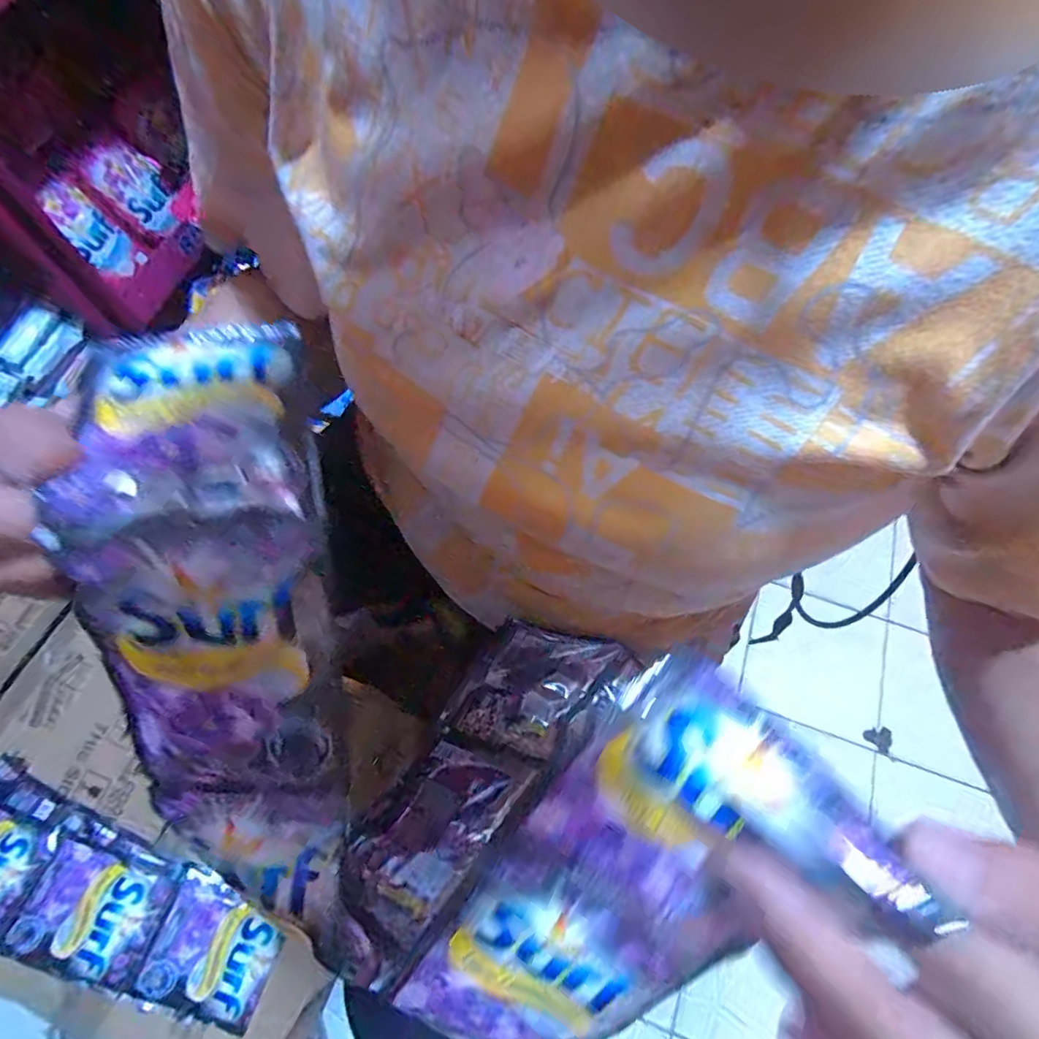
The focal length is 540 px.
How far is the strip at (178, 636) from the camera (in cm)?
20.8
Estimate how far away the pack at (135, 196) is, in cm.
65.2
